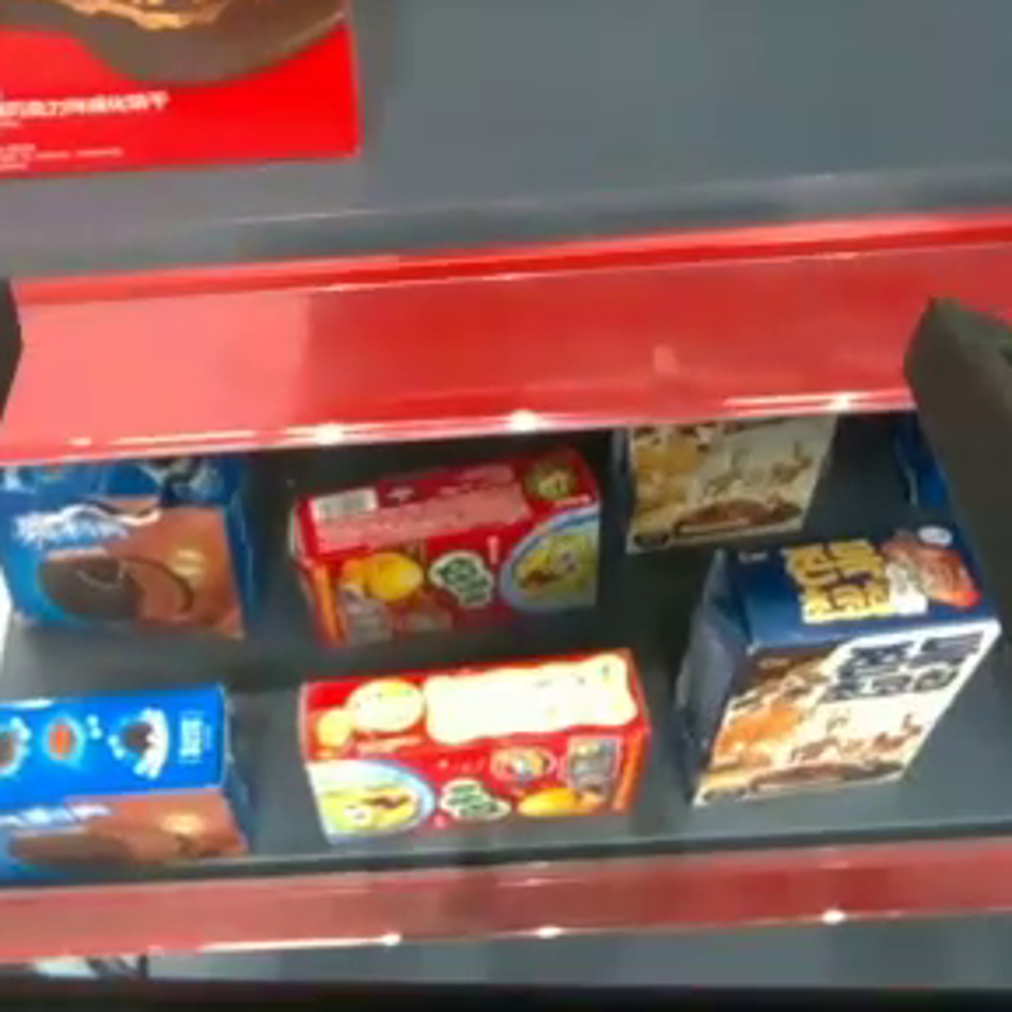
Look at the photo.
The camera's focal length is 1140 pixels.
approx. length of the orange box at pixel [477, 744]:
5.7 inches
